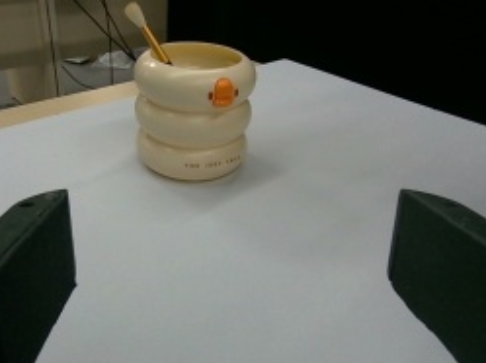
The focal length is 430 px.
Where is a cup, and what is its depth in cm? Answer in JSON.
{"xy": [194, 90], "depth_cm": 32.3}
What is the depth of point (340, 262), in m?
0.299
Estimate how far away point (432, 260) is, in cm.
8.7
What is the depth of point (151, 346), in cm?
23.5
